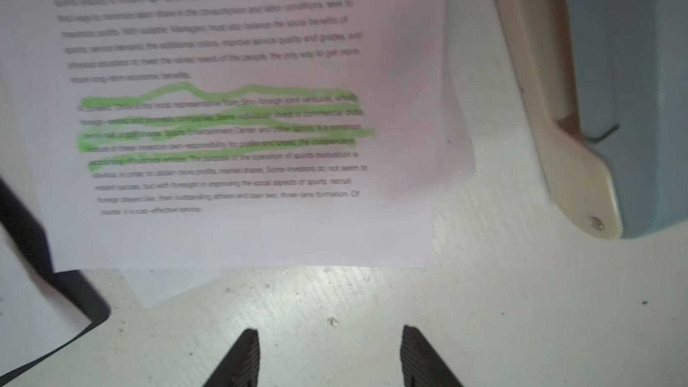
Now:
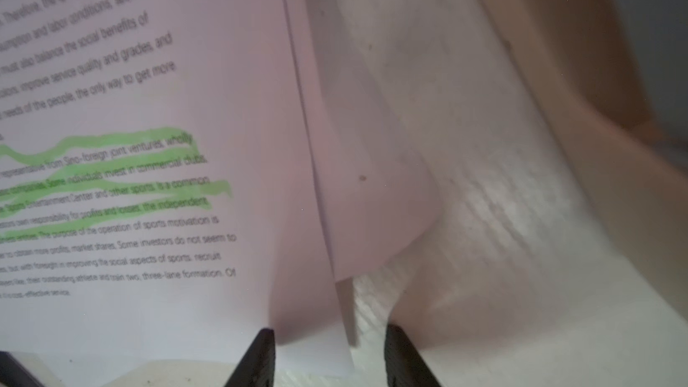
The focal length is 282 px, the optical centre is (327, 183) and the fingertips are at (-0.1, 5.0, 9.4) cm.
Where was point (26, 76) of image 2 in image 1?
[230, 36]
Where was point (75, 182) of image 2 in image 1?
[244, 118]
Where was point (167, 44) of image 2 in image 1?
[357, 38]
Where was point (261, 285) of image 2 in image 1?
[377, 204]
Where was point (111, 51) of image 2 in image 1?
[312, 33]
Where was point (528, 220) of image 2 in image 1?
[509, 181]
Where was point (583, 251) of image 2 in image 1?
[535, 200]
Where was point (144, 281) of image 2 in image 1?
[280, 199]
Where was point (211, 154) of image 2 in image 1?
[368, 110]
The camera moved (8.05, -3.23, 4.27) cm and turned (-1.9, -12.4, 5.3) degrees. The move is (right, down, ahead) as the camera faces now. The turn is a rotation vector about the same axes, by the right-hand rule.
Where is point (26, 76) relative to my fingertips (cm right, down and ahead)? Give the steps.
Same point in image 1: (230, 36)
Lens distortion: small
Corrected for the turn = (230, 36) rotated by (1.9, 12.4, -5.3) degrees = (280, 39)
Shift in x = 280 - 26 = 254 px
Pixels from centre = 280 - 327 = -47 px
Depth = (focal length * move right - pixels from centre * move ahead) / shift = (282 * 8.05 - (-47) * 4.27) / 254 = (2270.1 - (-200.69)) / 254 = 2470.79 / 254 = 9.7 cm
Right of the camera ≈ -10.4 cm
Down from the camera ≈ -3.5 cm
From the fingertips = (right, down, depth) - fingertips = (-10.4, -3.5, 9.7) - (-0.1, 5.0, 9.4) = (-10.3, -8.5, 0.3) cm
Between the fingers? no
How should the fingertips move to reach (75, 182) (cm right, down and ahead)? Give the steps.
Same point in image 1: (244, 118)
Lens distortion: small
Corrected for the turn = (244, 118) rotated by (1.9, 12.4, -5.3) degrees = (301, 116)
Shift in x = 301 - 75 = 226 px
Pixels from centre = 301 - 327 = -26 px
Depth = (focal length * move right - pixels from centre * move ahead) / shift = (282 * 8.05 - (-26) * 4.27) / 226 = (2270.1 - (-111.02)) / 226 = 2381.12 / 226 = 10.5 cm
Right of the camera = (x - centre x) * depth / focal length = (75 - 327) * 10.5 / 282 = -9.4 cm
Down from the camera = (y - centre y) * depth / focal length = (182 - 183) * 10.5 / 282 = 0.0 cm
From the fingertips = (right, down, depth) - fingertips = (-9.4, 0.0, 10.5) - (-0.1, 5.0, 9.4) = (-9.3, -5.0, 1.1) cm
Between the fingers? no
